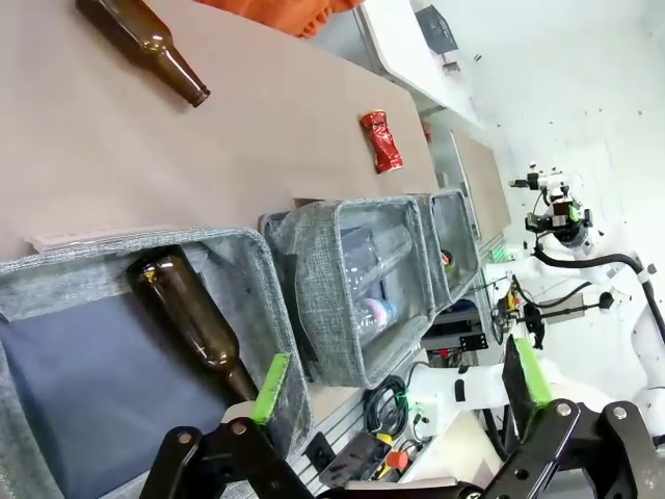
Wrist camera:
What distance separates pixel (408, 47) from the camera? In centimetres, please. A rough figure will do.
122 centimetres

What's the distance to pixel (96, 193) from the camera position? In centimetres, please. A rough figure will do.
29 centimetres

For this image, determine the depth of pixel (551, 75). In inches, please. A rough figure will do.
96 inches

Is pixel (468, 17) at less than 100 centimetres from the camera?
no

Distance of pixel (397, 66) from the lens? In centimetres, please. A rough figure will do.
103 centimetres

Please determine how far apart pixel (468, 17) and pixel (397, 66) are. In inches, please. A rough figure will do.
86 inches

